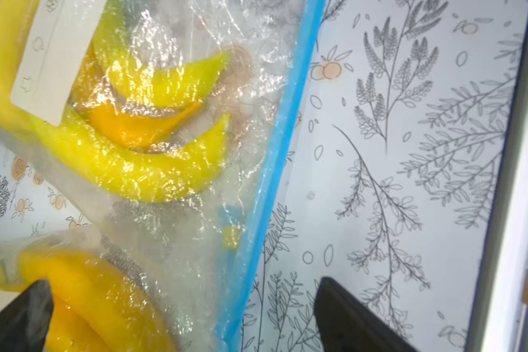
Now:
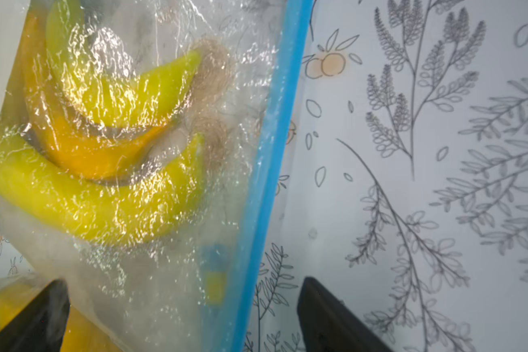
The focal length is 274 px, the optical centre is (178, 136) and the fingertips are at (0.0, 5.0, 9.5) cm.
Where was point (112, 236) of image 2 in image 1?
[148, 194]
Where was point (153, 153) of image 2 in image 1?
[181, 132]
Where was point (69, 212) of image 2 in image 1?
[115, 172]
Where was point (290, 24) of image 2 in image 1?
[302, 37]
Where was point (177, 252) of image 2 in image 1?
[201, 209]
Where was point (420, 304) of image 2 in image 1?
[387, 244]
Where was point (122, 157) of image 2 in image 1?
[158, 130]
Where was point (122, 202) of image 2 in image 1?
[159, 165]
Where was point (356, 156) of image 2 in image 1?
[346, 137]
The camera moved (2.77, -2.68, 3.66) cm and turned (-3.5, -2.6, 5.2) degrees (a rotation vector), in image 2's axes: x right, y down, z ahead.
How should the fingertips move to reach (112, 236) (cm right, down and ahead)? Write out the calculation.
Same point in image 1: (148, 194)
Lens distortion: small
Corrected for the turn = (148, 194) rotated by (3.5, 2.6, -5.2) degrees = (165, 178)
Shift in y = 178 - 236 = -58 px
Pixels from centre = 178 - 136 = 42 px
Depth = (focal length * move down - pixels from centre * move ahead) / shift = (274 * (-2.68) - 42 * 3.66) / (-58) = (-734.32 - 153.72) / (-58) = -888.04 / (-58) = 15.3 cm
Right of the camera: about -3.7 cm
Down from the camera: about 5.2 cm
From the fingertips = (right, down, depth) - fingertips = (-3.7, 5.2, 15.3) - (0.0, 5.0, 9.5) = (-3.7, 0.2, 5.8) cm
If I closed now, would that point be between the fingertips? no
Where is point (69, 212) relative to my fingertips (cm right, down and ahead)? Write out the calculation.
Same point in image 1: (115, 172)
Lens distortion: small
Corrected for the turn = (115, 172) rotated by (3.5, 2.6, -5.2) degrees = (131, 160)
Shift in x = 131 - 69 = 62 px
Pixels from centre = 131 - 178 = -47 px
Depth = (focal length * move right - pixels from centre * move ahead) / shift = (274 * 2.77 - (-47) * 3.66) / 62 = (758.98 - (-172.02)) / 62 = 931 / 62 = 15.0 cm
Right of the camera: about -6.0 cm
Down from the camera: about 3.9 cm
From the fingertips = (right, down, depth) - fingertips = (-6.0, 3.9, 15.0) - (0.0, 5.0, 9.5) = (-6.0, -1.1, 5.5) cm
If I closed now, would that point be between the fingertips? no
